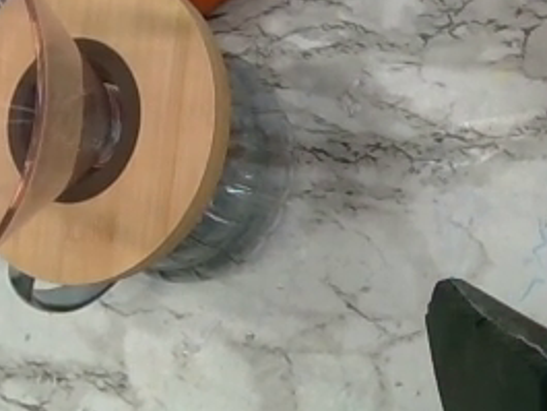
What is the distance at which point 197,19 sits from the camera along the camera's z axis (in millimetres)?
278

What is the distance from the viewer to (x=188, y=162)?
0.272m

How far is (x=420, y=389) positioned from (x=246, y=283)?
0.300 feet

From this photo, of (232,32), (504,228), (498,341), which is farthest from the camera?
(232,32)

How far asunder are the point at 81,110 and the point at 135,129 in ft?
0.079

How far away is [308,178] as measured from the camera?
370 millimetres

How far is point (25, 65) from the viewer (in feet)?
0.990

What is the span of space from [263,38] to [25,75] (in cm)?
12.5

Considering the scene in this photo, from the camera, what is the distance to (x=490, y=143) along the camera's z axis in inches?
13.27

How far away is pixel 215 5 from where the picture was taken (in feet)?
1.264

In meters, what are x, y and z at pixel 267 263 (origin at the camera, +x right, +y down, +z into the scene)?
(-0.003, 0.027, 0.376)

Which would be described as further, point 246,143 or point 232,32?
point 232,32

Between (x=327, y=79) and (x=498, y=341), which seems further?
(x=327, y=79)

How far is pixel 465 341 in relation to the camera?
12.8 cm

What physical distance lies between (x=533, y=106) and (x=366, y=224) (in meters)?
0.084

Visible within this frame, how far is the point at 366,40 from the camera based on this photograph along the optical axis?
0.361 m

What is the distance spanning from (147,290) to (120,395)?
0.182 feet

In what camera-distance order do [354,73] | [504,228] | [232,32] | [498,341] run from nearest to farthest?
1. [498,341]
2. [504,228]
3. [354,73]
4. [232,32]

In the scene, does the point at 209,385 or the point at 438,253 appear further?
the point at 209,385

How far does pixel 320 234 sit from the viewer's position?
36.6 cm

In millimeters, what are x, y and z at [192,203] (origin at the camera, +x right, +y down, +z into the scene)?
(-27, -1, 271)

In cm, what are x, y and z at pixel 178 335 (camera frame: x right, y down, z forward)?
(-4.7, 6.3, 39.4)

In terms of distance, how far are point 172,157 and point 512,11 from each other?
15.9 cm
